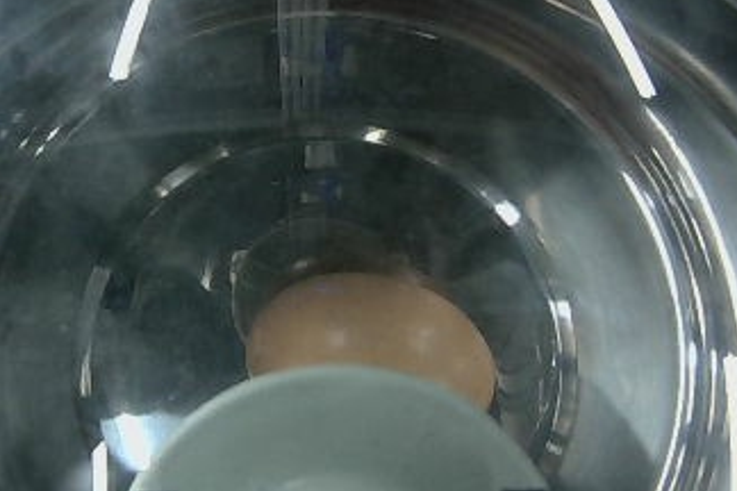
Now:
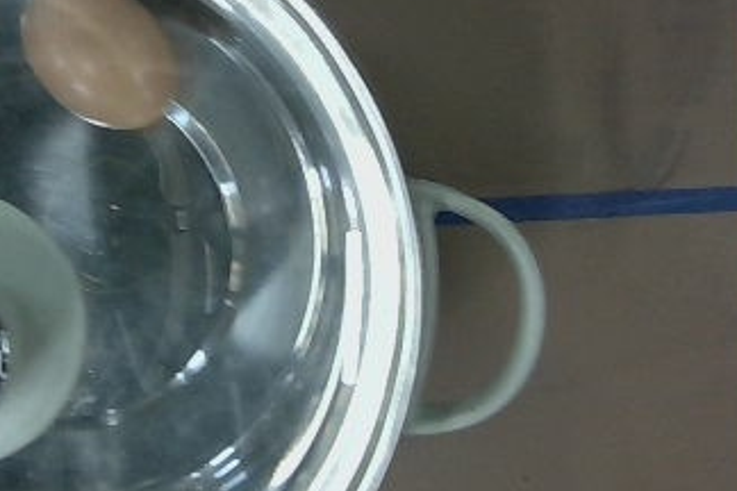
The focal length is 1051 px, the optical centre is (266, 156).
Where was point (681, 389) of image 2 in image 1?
out of view
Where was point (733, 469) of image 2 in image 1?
out of view
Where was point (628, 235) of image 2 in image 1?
out of view
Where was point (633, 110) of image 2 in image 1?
out of view
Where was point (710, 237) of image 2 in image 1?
out of view
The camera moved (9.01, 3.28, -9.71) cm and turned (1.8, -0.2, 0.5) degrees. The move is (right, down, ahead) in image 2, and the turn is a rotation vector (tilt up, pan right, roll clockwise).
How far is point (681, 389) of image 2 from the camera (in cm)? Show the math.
Same point in image 1: out of view, so can't triangulate
Estimated depth: about 41.4 cm
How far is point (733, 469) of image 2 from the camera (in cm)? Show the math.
Same point in image 1: out of view, so can't triangulate
Estimated depth: about 41.5 cm
